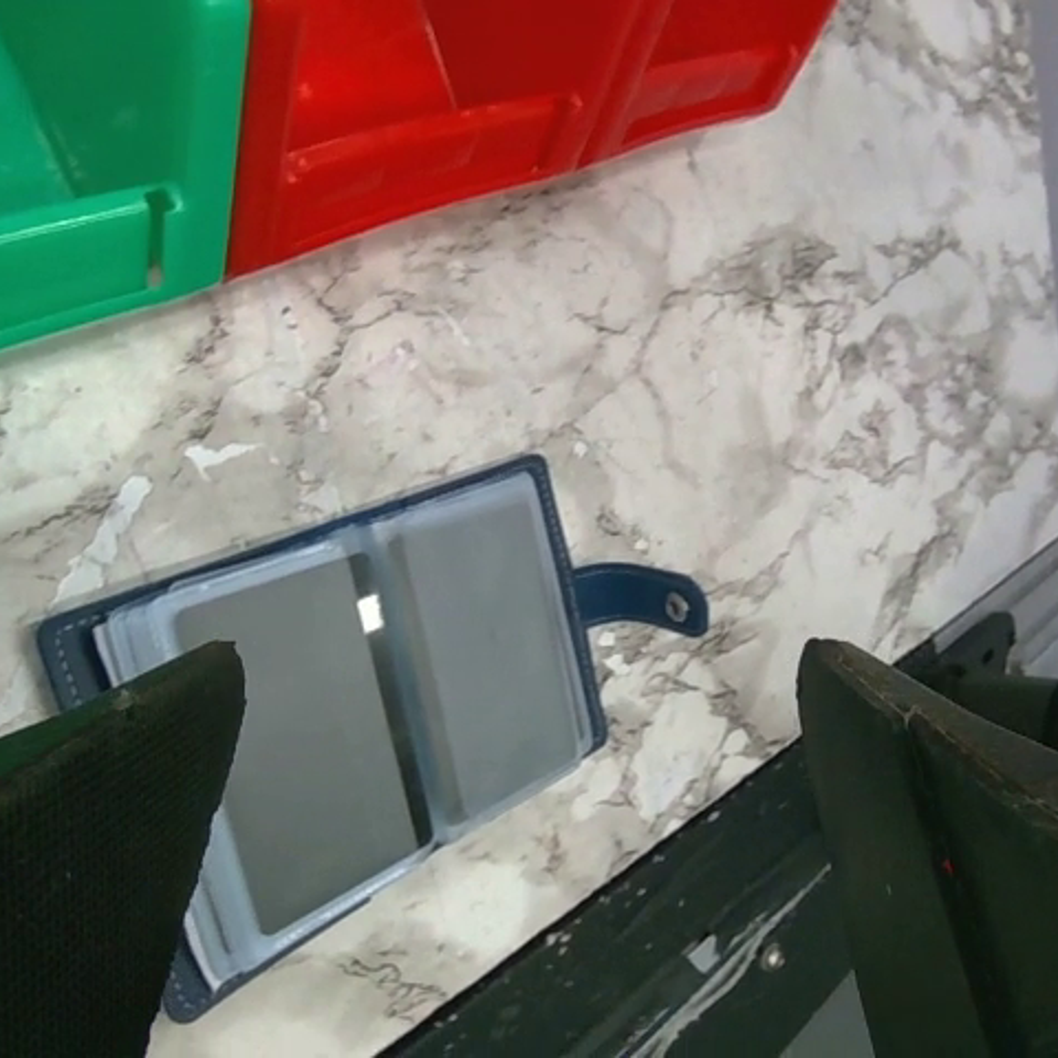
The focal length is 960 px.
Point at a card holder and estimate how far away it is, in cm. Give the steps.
Location: (404, 618)
Edge pixels: (334, 520), (448, 840)
Size in pixels = √((448 − 334)² + (840 − 520)²) = 340 px
True size ≈ 9.7 cm
Distance from the camera = focal length × true size / size in pixels = 960 × 9.7 / 340 = 27.4 cm
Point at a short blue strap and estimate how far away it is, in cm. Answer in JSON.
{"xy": [624, 594], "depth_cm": 32.5}
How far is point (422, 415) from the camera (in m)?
0.283
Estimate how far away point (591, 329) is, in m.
0.333
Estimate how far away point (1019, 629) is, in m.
0.601
